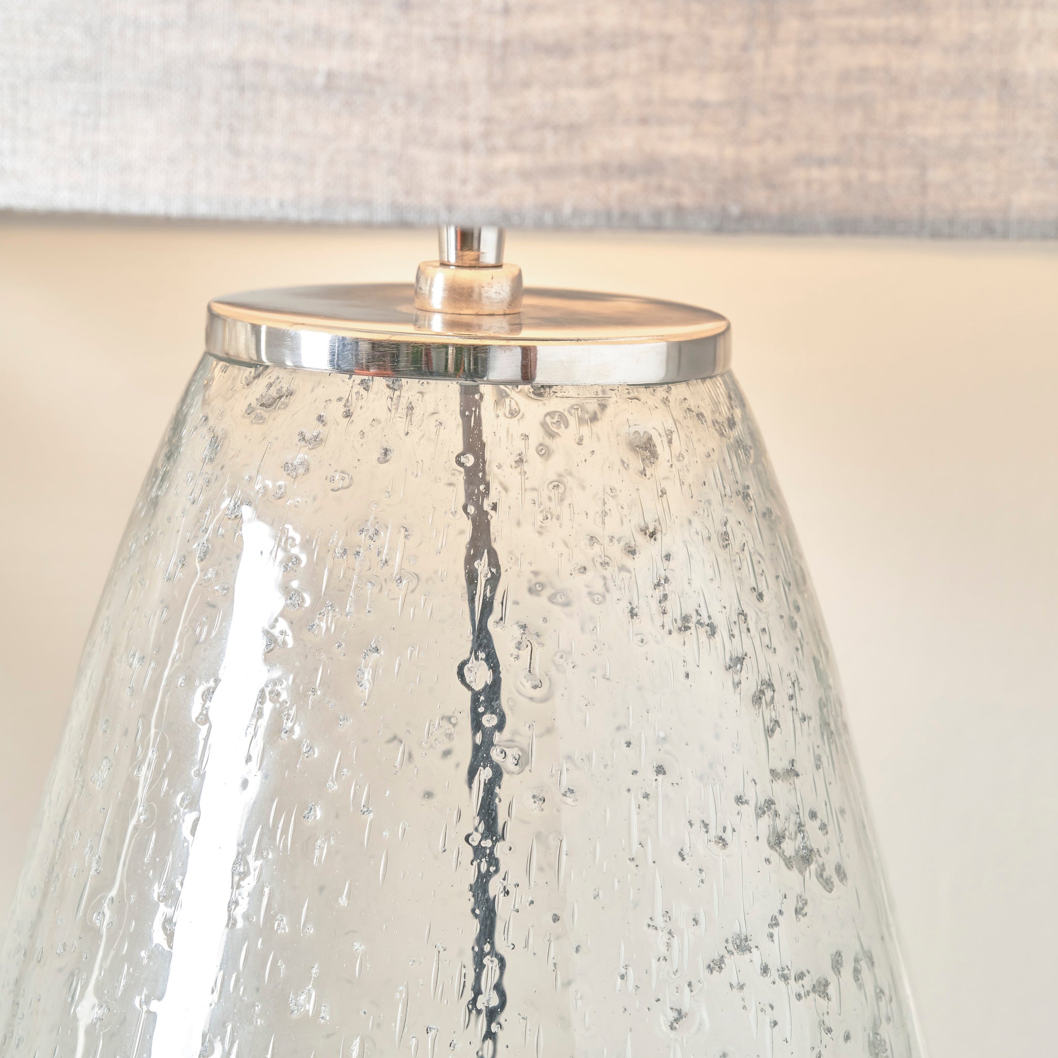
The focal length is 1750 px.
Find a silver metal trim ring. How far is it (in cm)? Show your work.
Pixel: (468, 353)
Opposite edges: (205, 344), (726, 365)
Size in the image = sqrt((726 - 205)**2 + (365 - 344)**2) = 521 px
Real size ~ 9.8 cm
Depth = focal length * real size / size in the image = 1750 * 9.8 / 521 = 32.9 cm
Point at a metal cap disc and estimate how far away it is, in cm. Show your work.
Pixel: (472, 339)
Opposite edges: (209, 326), (730, 347)
Size in the image = sqrt((730 - 209)**2 + (347 - 326)**2) = 521 px
Real size ~ 10.0 cm
Depth = focal length * real size / size in the image = 1750 * 10.0 / 521 = 33.6 cm
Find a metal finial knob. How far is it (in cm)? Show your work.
Pixel: (469, 275)
Opposite edges: (415, 277), (520, 274)
Size in the image = sqrt((520 - 415)**2 + (277 - 274)**2) = 105 px
Real size ~ 2.1 cm
Depth = focal length * real size / size in the image = 1750 * 2.1 / 105 = 35.0 cm
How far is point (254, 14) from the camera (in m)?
0.218
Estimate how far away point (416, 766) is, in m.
0.330
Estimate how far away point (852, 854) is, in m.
0.353
